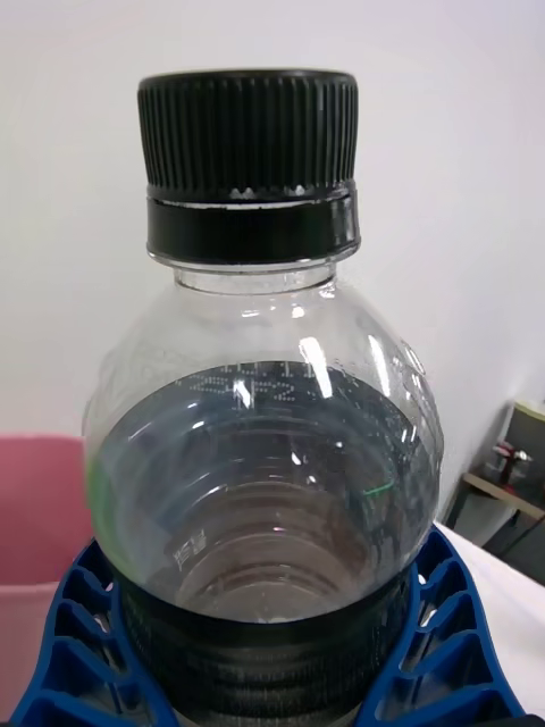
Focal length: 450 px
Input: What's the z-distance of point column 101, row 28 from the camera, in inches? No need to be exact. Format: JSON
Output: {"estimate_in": 12}
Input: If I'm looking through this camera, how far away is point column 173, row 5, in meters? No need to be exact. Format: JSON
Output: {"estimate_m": 0.32}
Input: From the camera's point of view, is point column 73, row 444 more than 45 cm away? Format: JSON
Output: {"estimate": false}
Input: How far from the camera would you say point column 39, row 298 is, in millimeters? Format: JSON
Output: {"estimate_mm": 328}
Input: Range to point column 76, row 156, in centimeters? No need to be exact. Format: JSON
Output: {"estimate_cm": 31}
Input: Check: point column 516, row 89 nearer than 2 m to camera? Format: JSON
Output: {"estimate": true}
